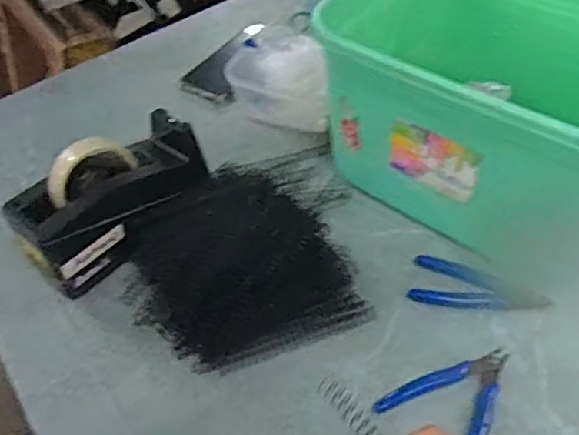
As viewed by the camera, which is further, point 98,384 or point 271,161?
point 271,161

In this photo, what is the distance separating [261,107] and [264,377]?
0.387 meters

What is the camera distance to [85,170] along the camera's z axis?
0.596 metres

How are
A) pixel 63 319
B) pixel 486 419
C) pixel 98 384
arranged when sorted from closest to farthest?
pixel 486 419, pixel 98 384, pixel 63 319

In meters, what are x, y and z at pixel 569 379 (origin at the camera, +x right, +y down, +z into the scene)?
(0.237, 0.138, 0.518)

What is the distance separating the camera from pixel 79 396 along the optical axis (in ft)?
1.799

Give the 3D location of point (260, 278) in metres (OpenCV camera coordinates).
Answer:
(-0.028, 0.057, 0.571)

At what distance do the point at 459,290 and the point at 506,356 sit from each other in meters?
0.081

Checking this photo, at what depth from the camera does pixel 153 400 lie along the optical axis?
53.7cm

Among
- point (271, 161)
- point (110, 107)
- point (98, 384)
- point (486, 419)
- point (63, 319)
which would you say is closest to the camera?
point (486, 419)

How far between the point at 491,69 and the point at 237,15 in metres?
0.446

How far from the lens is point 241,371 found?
0.543 meters

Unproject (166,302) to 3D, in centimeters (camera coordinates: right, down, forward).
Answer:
(-11.4, 7.9, 55.5)

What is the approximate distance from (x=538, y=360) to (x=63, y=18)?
1.406m

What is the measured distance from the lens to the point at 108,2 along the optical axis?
1579 millimetres

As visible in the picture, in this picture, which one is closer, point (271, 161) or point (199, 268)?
point (199, 268)

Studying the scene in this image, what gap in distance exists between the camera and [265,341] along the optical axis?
1.816 ft

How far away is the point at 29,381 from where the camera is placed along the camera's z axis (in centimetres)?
57.6

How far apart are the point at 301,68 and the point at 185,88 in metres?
0.205

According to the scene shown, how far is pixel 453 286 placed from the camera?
1.944ft

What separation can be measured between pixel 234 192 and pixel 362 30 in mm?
243

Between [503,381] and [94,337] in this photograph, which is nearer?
[503,381]

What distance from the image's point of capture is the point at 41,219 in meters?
0.594
